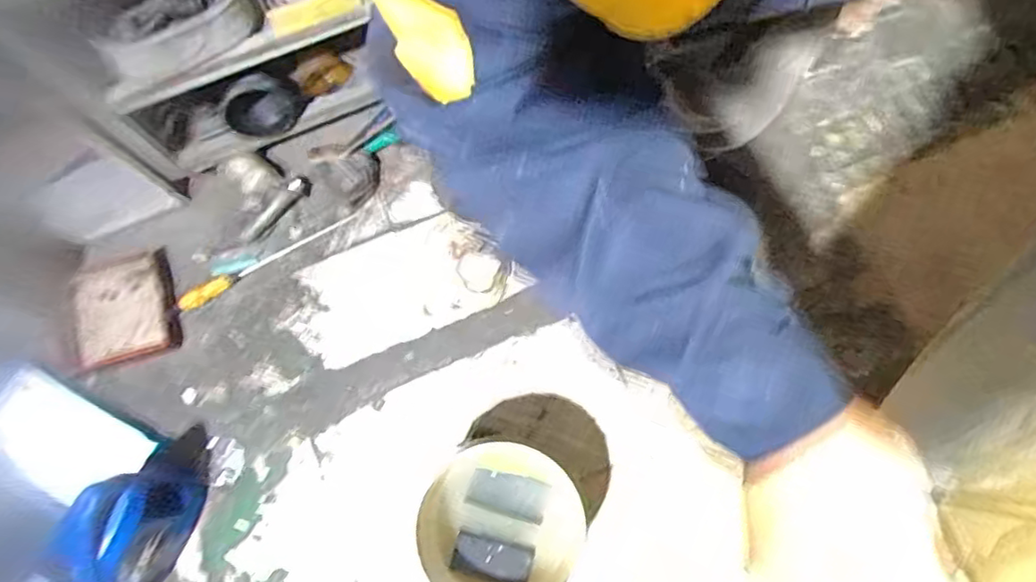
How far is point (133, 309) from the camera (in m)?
1.314
